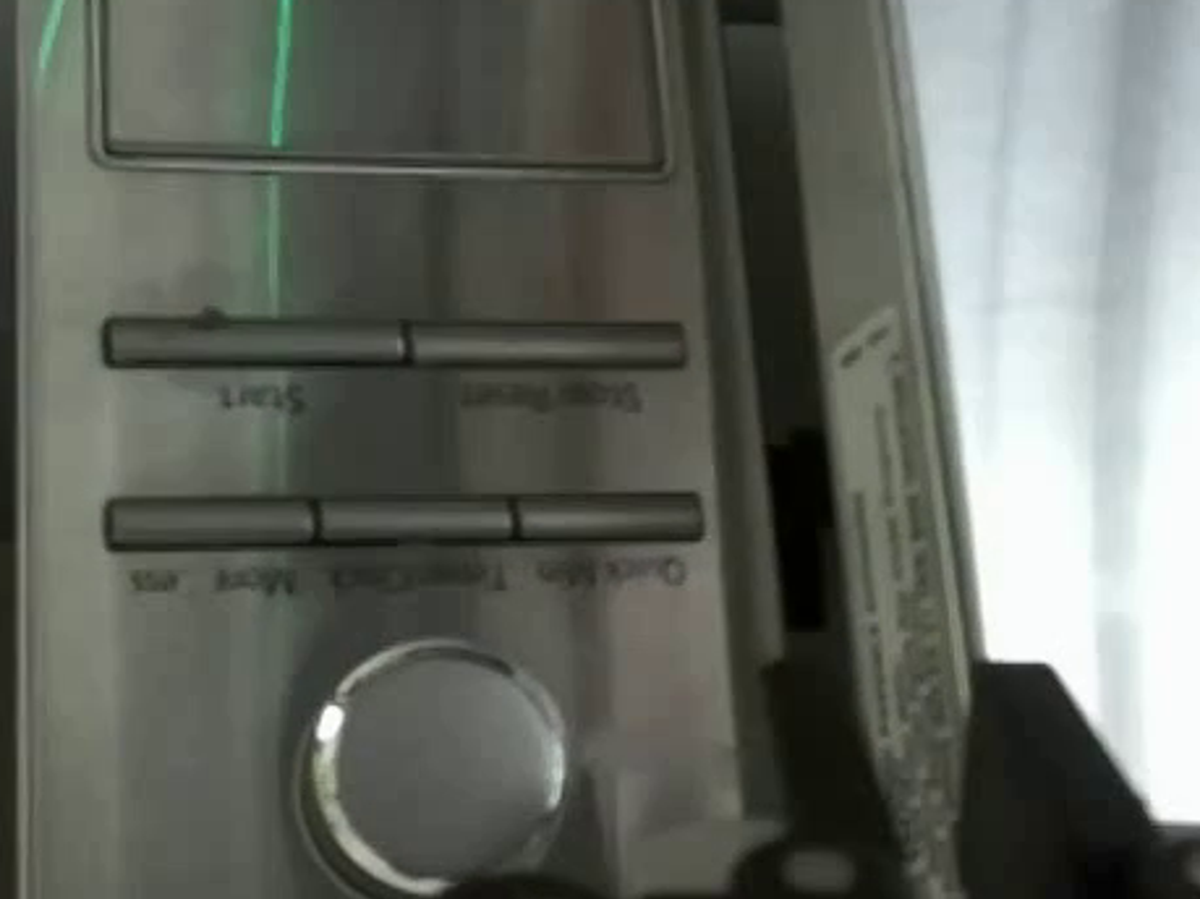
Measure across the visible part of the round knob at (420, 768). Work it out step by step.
True size: about 2.9 cm
Edge pixels: (302, 806), (564, 722)
Size in the image = sqrt((564 - 302)^2 + (806 - 722)^2) = 275 px
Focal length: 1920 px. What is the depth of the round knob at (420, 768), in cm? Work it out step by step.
Distance from the camera = focal length * true size / size in the image = 1920 * 2.9 / 275 = 20.2 cm
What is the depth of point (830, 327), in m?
0.22
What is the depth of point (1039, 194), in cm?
20.6
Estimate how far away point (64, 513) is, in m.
0.21
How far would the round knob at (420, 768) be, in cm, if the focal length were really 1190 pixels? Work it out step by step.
Distance from the camera = focal length * true size / size in the image = 1190 * 2.9 / 275 = 12.5 cm
